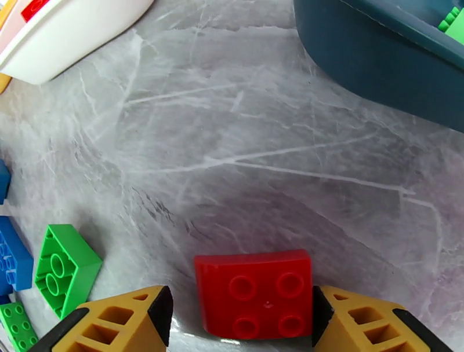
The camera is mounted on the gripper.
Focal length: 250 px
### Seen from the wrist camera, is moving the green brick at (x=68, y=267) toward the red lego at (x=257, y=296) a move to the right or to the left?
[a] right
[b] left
[a]

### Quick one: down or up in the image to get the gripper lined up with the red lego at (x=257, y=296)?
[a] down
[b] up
[b]

